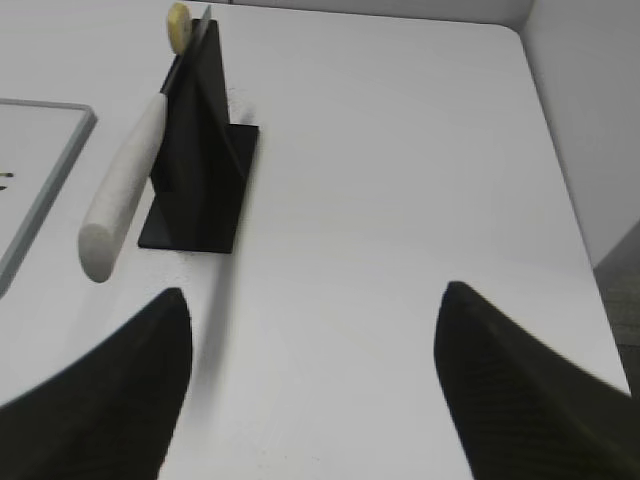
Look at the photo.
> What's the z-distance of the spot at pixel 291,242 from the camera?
0.429 m
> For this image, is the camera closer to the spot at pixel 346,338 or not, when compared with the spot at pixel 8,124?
yes
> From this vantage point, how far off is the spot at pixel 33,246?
0.420 m
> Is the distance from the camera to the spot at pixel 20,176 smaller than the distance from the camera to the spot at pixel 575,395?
no
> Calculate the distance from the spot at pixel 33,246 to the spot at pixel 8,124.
0.164 m
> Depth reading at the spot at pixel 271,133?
0.509 m
